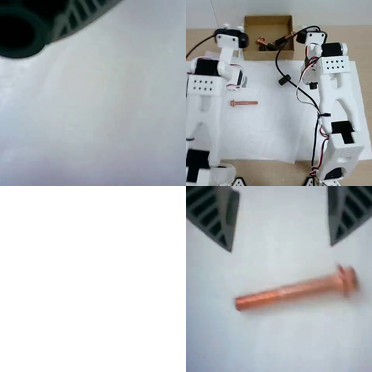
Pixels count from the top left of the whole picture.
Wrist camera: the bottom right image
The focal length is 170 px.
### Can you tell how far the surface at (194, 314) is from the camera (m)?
0.244 meters

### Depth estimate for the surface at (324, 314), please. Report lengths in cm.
25.9 centimeters

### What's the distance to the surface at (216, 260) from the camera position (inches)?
9.2 inches

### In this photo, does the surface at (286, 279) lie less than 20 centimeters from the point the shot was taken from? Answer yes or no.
No

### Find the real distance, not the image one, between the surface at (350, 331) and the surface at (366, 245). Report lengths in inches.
4.9 inches

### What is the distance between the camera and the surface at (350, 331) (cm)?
26.7 centimeters

